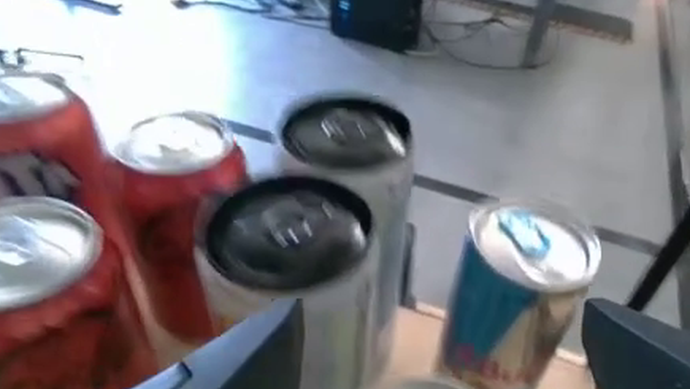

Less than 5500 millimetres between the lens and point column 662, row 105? Yes
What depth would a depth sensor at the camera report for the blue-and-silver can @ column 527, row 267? 182 millimetres
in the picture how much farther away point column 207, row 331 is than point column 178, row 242 45 millimetres
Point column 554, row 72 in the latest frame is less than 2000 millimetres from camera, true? No
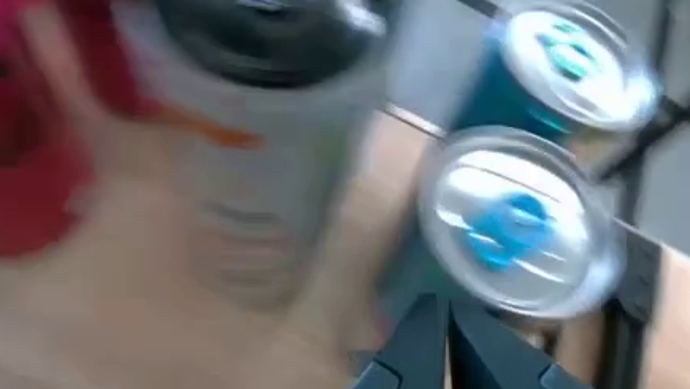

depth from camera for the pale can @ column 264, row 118 110 millimetres
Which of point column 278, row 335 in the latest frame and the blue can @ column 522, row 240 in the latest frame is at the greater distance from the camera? Point column 278, row 335 in the latest frame
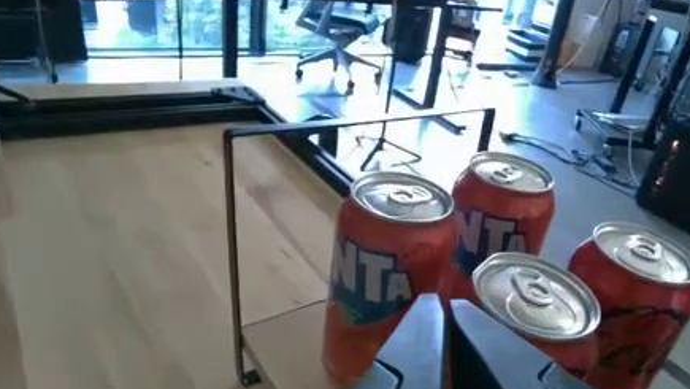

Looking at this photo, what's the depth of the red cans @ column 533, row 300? 198 millimetres
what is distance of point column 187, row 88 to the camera 829 millimetres
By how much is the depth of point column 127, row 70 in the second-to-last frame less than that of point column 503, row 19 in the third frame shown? 5062 millimetres
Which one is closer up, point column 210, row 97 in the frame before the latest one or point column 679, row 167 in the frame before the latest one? Point column 210, row 97 in the frame before the latest one
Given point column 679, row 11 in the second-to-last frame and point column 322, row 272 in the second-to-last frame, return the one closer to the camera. Point column 322, row 272 in the second-to-last frame
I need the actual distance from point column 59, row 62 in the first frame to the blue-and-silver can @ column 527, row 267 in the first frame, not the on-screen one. 2885 millimetres
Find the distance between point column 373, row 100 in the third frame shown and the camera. 3683 millimetres
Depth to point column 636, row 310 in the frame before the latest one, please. 287 millimetres
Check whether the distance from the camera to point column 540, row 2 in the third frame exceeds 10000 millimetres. No
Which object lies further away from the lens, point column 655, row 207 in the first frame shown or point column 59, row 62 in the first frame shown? Point column 59, row 62 in the first frame shown
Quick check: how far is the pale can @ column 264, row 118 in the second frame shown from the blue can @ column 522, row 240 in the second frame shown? 70 millimetres
